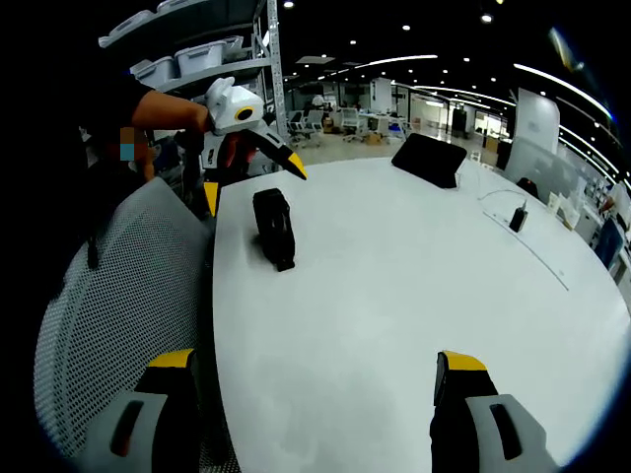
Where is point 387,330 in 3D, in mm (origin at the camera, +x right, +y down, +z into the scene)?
(74, 85, 198)

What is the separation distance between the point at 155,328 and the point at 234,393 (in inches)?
4.23

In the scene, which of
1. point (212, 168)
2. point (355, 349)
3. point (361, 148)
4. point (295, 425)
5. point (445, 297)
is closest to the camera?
point (295, 425)

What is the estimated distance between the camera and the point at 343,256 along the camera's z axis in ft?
0.95

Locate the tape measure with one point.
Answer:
(273, 225)

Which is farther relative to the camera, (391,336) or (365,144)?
(365,144)

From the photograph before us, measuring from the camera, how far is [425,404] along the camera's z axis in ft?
0.43

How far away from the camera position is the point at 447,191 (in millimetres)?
453

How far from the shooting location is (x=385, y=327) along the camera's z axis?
20.1 cm

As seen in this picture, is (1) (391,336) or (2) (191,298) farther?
(2) (191,298)

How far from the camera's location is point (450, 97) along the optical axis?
3.58 meters

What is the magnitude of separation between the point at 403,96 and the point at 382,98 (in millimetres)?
602

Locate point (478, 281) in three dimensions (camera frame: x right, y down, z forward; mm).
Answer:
(231, 46, 231)

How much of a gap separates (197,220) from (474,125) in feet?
20.86

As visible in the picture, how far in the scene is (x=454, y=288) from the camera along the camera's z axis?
22.9 centimetres

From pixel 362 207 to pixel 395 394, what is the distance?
0.33 meters

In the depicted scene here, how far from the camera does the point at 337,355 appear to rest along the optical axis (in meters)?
0.18

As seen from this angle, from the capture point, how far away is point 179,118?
243mm

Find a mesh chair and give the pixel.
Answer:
[109,326]
